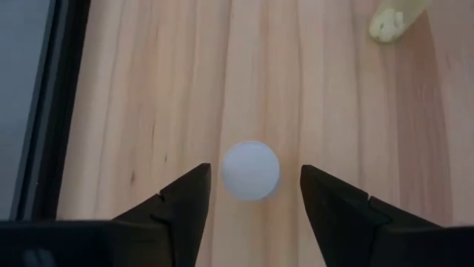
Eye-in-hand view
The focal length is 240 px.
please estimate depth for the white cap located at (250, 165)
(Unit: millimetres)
100mm
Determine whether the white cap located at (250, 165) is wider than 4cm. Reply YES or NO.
NO
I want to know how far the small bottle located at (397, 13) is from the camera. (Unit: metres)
0.145m
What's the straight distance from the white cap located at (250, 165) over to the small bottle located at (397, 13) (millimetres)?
134mm
